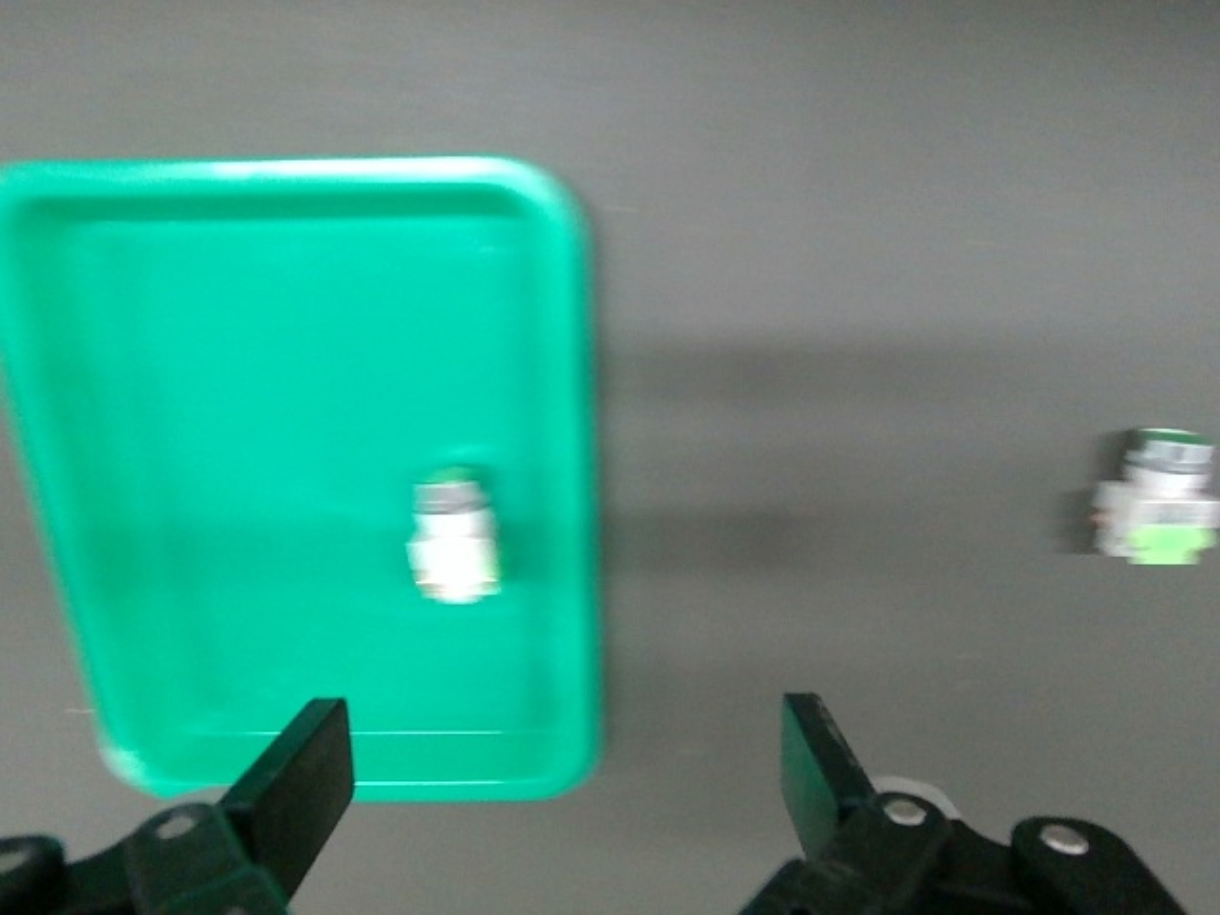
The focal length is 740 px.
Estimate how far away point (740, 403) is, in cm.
36.6
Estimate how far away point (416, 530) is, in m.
0.39
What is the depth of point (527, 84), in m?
0.32
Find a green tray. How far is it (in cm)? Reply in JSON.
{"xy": [252, 347], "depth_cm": 35.7}
